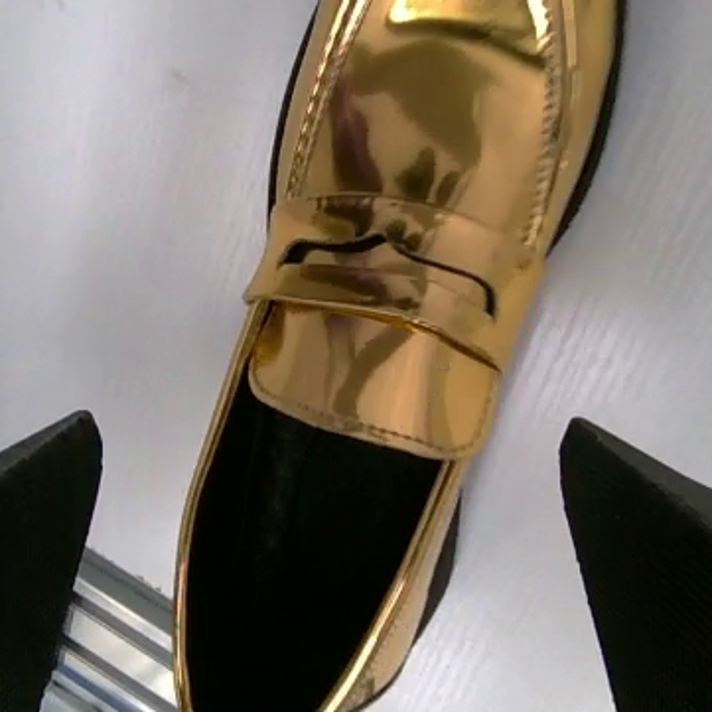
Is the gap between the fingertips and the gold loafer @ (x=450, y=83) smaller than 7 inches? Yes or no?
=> Yes.
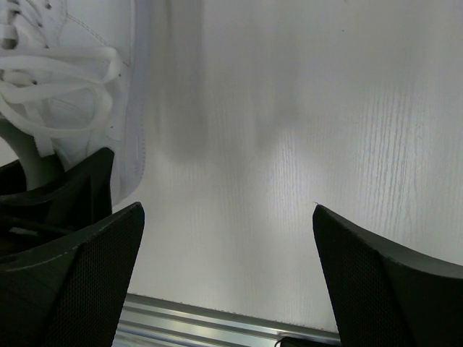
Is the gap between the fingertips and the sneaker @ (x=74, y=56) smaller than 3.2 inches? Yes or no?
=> No.
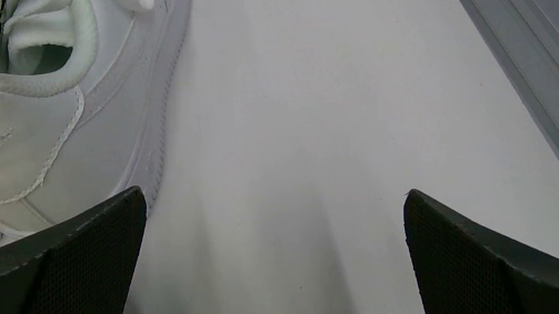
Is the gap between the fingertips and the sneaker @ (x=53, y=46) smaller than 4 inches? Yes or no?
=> No.
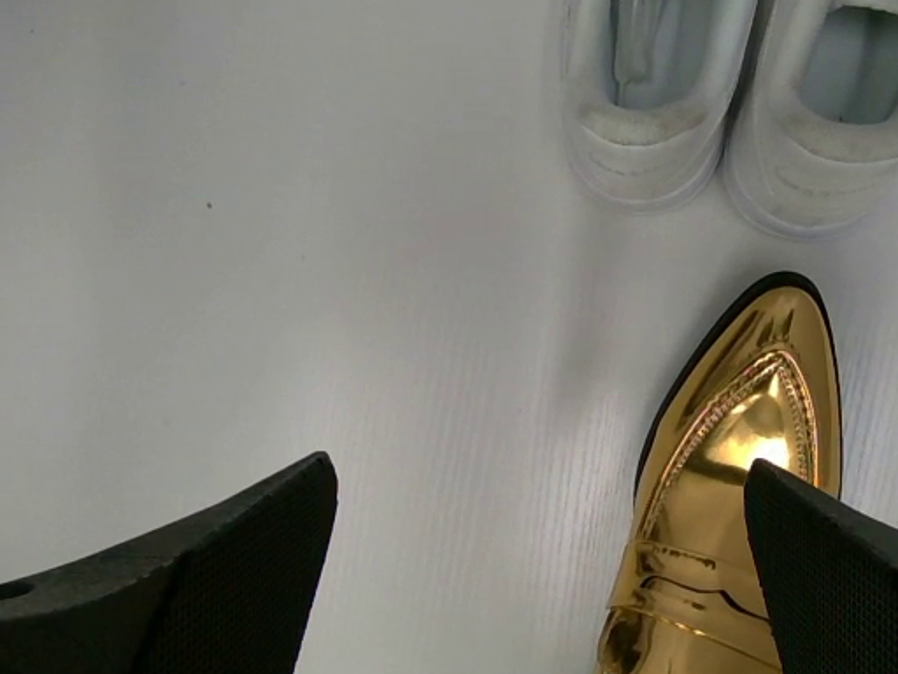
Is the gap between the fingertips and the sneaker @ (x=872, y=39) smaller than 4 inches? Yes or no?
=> No.
